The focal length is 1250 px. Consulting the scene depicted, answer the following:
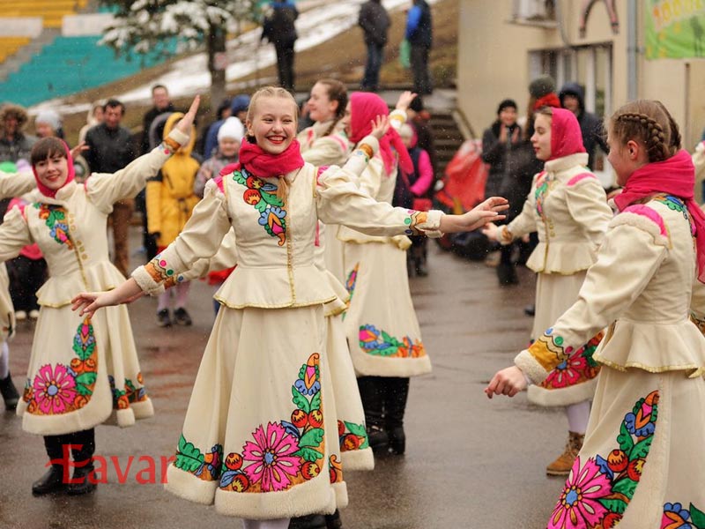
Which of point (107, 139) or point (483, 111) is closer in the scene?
point (107, 139)

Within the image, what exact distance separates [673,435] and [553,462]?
2.56 m

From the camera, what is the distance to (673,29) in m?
14.0

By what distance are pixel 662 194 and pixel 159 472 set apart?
363 cm

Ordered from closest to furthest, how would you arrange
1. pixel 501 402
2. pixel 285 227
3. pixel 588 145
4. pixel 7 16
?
pixel 285 227 → pixel 501 402 → pixel 588 145 → pixel 7 16

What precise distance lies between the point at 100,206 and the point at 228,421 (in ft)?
7.00

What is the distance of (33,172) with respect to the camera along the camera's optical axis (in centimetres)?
681

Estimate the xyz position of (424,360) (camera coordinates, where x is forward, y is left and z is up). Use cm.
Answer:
(744, -43, -57)

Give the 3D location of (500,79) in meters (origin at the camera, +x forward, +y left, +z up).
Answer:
(23.23, -2.75, 3.42)

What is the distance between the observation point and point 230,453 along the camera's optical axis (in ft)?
16.7

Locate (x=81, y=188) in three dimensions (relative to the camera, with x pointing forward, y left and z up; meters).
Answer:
(6.84, 1.48, 0.42)

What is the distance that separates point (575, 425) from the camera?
690 cm

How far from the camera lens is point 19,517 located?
6250 millimetres

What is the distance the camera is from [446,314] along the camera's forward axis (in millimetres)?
12625

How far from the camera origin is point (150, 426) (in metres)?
7.99

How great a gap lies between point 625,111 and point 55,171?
3.30 m

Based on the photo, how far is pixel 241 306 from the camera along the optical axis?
16.7 ft

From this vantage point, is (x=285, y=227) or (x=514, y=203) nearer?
(x=285, y=227)

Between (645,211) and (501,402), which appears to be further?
(501,402)

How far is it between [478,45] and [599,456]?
2079 cm

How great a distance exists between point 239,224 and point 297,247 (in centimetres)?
26

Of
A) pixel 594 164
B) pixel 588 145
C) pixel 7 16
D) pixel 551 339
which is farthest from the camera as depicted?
pixel 7 16

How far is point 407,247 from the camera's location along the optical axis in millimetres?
7543
